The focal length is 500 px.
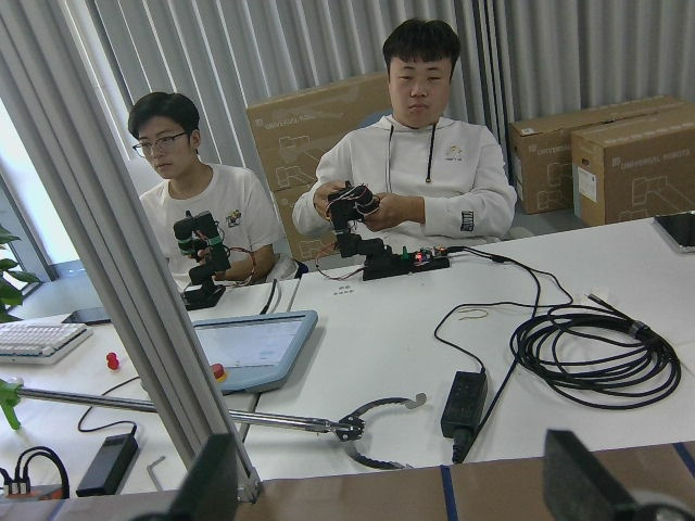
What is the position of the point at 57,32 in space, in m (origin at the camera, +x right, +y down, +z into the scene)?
(-0.222, -0.169, 0.373)

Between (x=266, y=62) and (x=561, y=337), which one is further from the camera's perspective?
(x=266, y=62)

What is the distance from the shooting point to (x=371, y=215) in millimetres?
1252

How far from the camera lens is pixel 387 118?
148.7cm

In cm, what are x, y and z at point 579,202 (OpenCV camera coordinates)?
(121.2, -29.5, 269.4)

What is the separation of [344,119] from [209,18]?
1066 millimetres

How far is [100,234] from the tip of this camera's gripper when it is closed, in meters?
0.36

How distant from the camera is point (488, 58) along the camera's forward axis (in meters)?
2.85

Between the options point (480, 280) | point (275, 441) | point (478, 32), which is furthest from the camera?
point (478, 32)

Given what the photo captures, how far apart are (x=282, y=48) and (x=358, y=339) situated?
2517mm

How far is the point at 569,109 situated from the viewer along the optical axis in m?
2.97

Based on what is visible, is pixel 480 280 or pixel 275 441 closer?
pixel 275 441

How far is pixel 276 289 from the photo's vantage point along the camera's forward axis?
3.882ft

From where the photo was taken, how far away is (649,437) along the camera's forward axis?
0.61 metres

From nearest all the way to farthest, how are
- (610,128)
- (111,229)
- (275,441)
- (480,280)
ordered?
(111,229)
(275,441)
(480,280)
(610,128)

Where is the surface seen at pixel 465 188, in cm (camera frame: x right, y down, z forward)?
(30.9, -19.1, 138.9)

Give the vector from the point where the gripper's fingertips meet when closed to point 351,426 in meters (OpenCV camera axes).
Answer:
(-0.014, 0.178, 0.550)

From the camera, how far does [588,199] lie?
8.479ft

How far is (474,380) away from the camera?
0.73 metres

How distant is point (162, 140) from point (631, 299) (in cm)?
120.6

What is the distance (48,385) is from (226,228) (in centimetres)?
63.5

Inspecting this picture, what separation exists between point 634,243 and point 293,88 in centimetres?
246.7

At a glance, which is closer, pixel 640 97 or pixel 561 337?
pixel 561 337

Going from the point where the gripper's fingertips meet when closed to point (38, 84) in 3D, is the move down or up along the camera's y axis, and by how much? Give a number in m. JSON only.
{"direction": "up", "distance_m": 0.191}

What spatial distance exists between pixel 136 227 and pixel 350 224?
79.5 cm

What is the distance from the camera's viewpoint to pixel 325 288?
1135 millimetres

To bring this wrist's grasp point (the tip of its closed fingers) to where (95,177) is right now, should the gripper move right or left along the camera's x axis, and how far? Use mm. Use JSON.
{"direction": "left", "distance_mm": 224}
